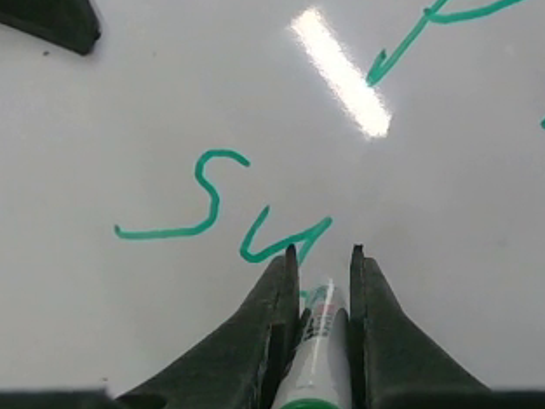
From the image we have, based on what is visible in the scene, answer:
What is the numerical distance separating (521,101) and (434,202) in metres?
0.041

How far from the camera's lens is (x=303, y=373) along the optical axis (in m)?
0.092

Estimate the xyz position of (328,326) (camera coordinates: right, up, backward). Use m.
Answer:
(0.010, -0.021, -0.119)

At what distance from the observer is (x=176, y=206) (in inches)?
9.09

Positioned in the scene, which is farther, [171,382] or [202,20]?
[202,20]

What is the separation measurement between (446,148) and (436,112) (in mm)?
12

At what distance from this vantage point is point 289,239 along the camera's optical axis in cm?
22.3

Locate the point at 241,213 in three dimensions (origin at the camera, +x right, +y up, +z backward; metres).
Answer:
(-0.010, -0.003, -0.226)

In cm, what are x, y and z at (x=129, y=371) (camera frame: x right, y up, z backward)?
(-4.7, -5.6, -23.9)

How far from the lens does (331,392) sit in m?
0.085

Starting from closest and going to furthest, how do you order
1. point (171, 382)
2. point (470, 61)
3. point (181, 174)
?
1. point (171, 382)
2. point (470, 61)
3. point (181, 174)

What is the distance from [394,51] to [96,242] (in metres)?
0.117

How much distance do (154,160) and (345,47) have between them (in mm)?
73

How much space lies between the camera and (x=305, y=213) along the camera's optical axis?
22.1 centimetres

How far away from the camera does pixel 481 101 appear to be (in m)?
0.204

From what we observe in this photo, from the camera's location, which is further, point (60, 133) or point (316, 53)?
point (60, 133)

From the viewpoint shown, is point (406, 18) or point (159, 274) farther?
point (159, 274)

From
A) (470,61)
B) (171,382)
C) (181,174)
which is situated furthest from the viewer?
(181,174)

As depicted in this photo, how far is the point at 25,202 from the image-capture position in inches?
9.51

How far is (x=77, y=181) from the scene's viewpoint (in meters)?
0.237

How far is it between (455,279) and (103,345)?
120 millimetres

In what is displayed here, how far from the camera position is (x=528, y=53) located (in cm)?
19.8

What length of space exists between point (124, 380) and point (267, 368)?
159 millimetres
